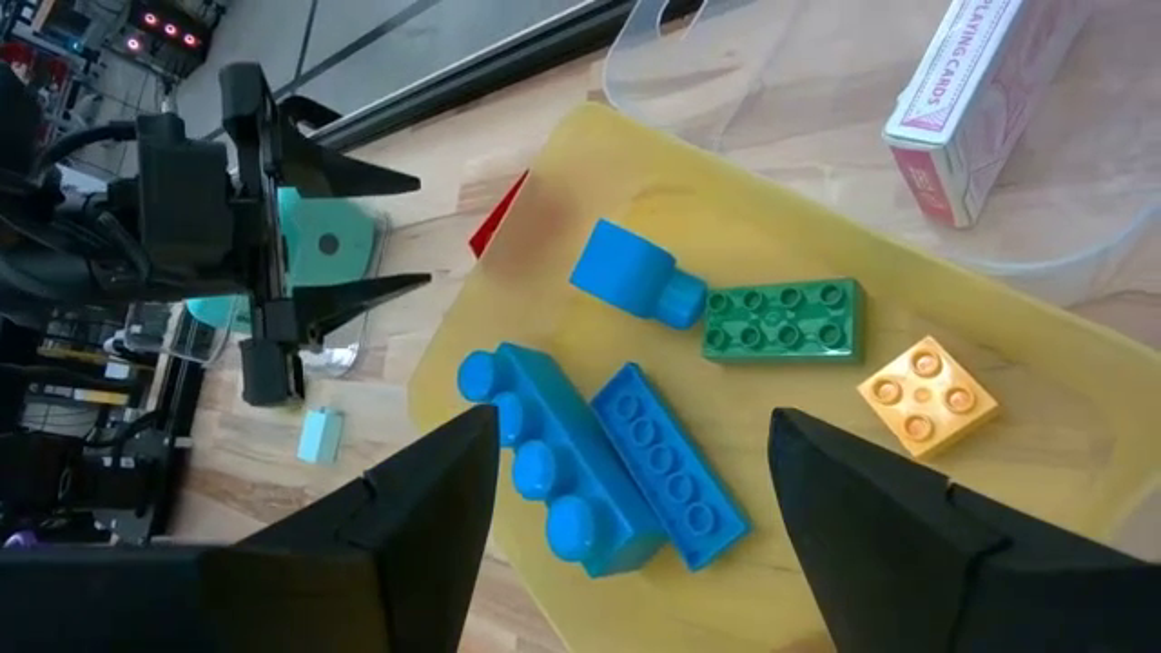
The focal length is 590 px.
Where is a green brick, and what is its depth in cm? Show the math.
Location: (780, 318)
Edge pixels: (701, 320), (862, 320)
Size in the image = 862 - 701 = 161 px
Actual size ≈ 6.8 cm
Depth = focal length × actual size / size in the image = 590 × 6.8 / 161 = 24.9 cm
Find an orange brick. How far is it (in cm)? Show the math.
Location: (929, 394)
Edge pixels: (889, 430), (965, 369)
Size in the image = √((965 - 889)² + (430 - 369)²) = 97 px
Actual size ≈ 3.3 cm
Depth = focal length × actual size / size in the image = 590 × 3.3 / 97 = 20.1 cm
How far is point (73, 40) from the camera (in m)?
4.08
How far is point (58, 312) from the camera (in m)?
0.30
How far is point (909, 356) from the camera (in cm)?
21.3
